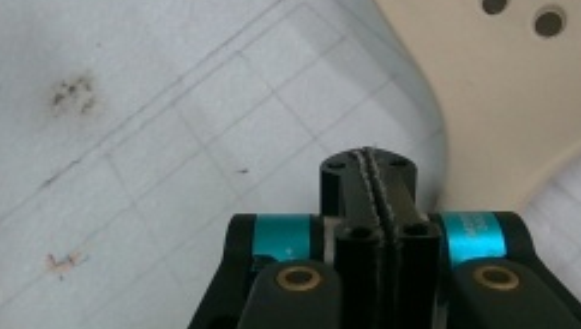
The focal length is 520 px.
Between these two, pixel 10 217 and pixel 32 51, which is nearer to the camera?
pixel 10 217

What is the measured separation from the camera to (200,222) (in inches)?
5.11

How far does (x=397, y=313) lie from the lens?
0.074m

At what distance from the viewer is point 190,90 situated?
0.151m

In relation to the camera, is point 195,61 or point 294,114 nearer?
point 294,114

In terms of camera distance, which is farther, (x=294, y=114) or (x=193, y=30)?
(x=193, y=30)

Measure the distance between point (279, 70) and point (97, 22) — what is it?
76 millimetres

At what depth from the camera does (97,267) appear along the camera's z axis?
0.134 metres

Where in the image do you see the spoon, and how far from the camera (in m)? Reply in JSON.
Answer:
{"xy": [567, 42], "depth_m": 0.110}

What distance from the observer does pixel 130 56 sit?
166 millimetres

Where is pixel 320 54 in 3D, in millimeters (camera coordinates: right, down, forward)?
(8, -30, 141)

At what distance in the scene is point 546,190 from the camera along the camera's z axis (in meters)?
0.105

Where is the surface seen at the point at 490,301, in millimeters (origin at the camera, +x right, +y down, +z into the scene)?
(24, 16, 61)

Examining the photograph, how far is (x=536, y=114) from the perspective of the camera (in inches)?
4.12

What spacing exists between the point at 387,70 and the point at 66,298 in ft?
0.327

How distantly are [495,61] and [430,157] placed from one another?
0.026 m

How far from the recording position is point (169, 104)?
0.151 metres

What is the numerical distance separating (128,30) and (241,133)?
63 millimetres
